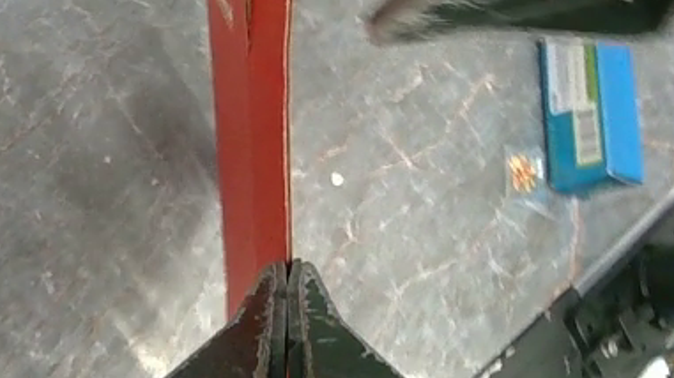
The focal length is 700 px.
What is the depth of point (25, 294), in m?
0.314
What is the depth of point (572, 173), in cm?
48.9
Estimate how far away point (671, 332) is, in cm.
51.2
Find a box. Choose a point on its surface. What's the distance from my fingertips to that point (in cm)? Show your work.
Where the fingertips would meet: pixel (286, 279), depth ≈ 14.9 cm
Box: pixel (595, 151), depth ≈ 47.8 cm
Ahead = object depth - fingertip depth = 47.8 - 14.9 = 32.9 cm
Right of the fingertips ≈ 20.8 cm
Down from the fingertips ≈ -4.6 cm
Total distance = sqrt(ahead^2 + right^2 + down^2) = sqrt(32.9^2 + 20.8^2 + (-4.6)^2) = 39.2 cm
